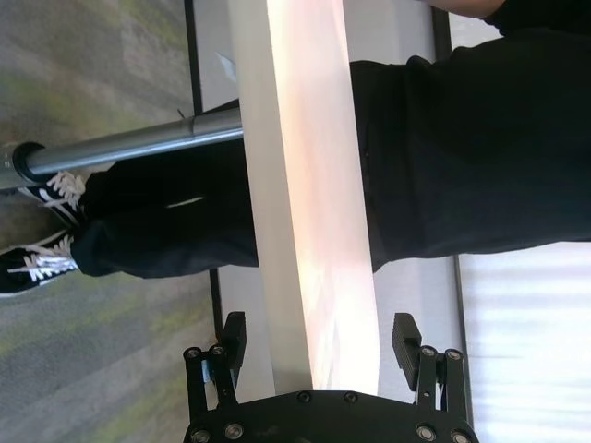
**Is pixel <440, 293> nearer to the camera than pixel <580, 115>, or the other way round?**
pixel <580, 115>

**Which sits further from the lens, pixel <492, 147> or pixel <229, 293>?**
pixel <229, 293>

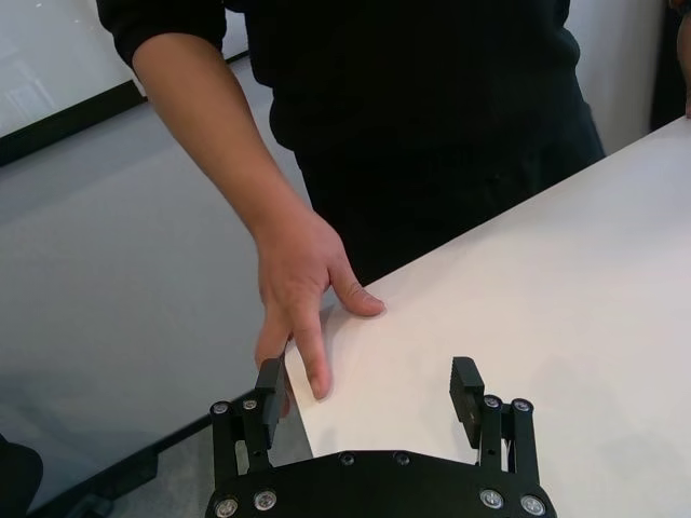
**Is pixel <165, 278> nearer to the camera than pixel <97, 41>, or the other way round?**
pixel <97, 41>

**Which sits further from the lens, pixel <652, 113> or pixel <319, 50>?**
pixel <652, 113>

